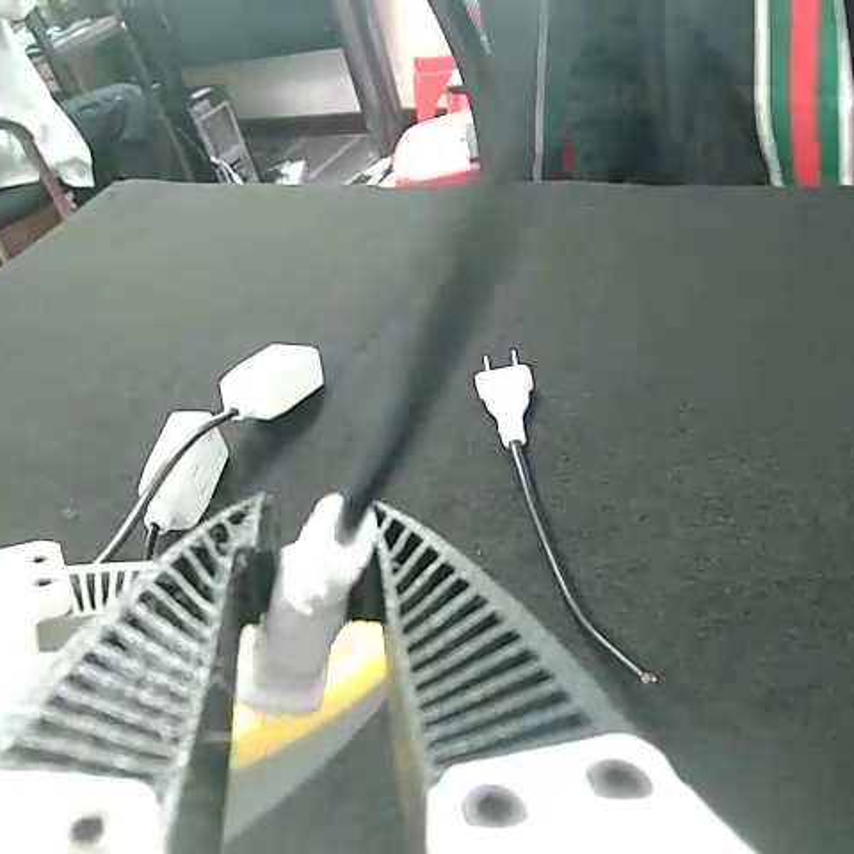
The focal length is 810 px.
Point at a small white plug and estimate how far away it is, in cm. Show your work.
Location: (264, 386)
Opposite edges: (231, 408), (317, 351)
Apparent size = sqrt((317 - 231)^2 + (408 - 351)^2) = 103 px
True size ≈ 5.1 cm
Distance = focal length * true size / apparent size = 810 * 5.1 / 103 = 40.1 cm
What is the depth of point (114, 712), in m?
0.087
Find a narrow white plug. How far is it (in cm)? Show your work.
Location: (319, 570)
Opposite edges: (272, 593), (344, 618)
Apparent size = sqrt((344 - 272)^2 + (618 - 593)^2) = 76 px
True size ≈ 1.1 cm
Distance = focal length * true size / apparent size = 810 * 1.1 / 76 = 11.7 cm
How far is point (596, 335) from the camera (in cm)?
36.3
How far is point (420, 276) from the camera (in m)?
0.451
